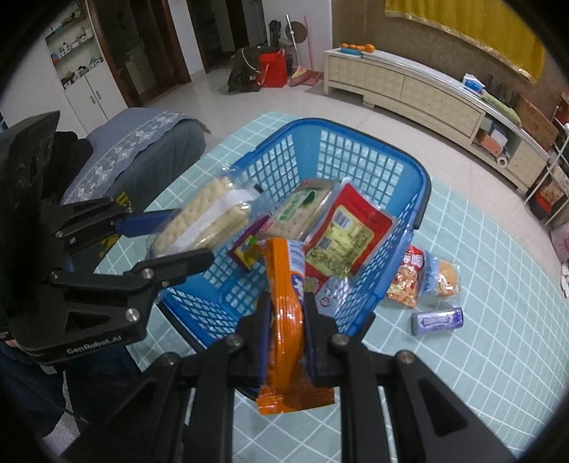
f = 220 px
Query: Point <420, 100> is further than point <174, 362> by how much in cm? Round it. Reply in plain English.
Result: It's 90 centimetres deeper.
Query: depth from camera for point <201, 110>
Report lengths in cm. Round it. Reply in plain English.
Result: 145 centimetres, roughly.
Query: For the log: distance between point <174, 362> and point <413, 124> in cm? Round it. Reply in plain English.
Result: Somewhere around 162 centimetres.
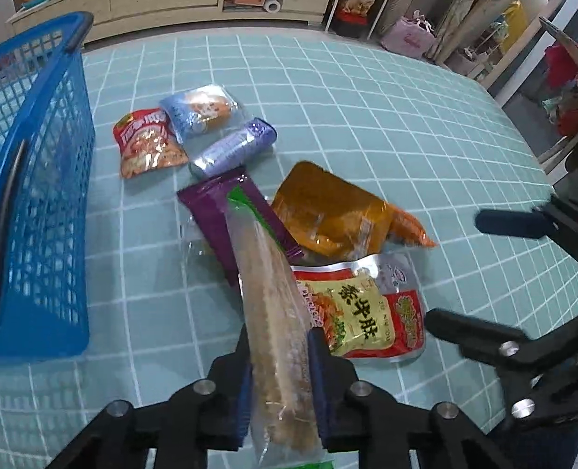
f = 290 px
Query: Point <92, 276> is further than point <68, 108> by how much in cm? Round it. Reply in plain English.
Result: It's 4 centimetres deeper.
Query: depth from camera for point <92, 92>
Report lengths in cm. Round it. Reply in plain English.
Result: 25 centimetres, roughly.
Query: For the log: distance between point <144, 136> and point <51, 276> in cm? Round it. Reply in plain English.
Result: Somewhere around 15 centimetres.
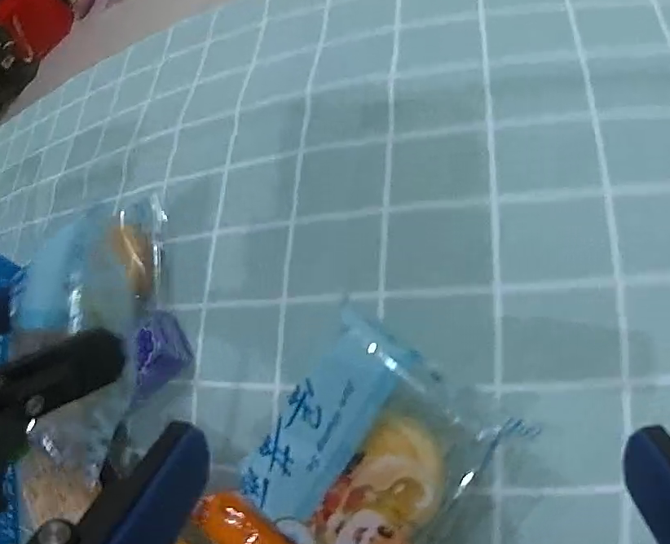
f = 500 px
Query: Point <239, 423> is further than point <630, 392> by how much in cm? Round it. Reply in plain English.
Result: It's 6 centimetres deeper.
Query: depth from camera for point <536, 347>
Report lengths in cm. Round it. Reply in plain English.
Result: 17 centimetres, roughly.
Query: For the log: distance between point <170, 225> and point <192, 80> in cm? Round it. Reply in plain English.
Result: Somewhere around 11 centimetres.
